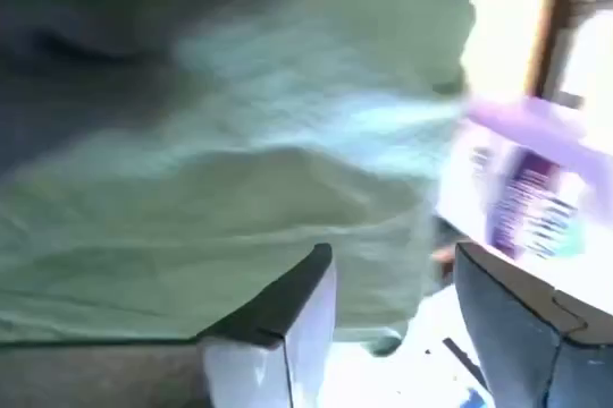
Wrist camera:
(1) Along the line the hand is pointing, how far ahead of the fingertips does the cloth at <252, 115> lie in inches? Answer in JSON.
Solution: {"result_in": 1.6}
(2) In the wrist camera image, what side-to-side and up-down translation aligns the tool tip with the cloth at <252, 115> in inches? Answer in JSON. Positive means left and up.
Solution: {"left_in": 1.9, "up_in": 1.5}
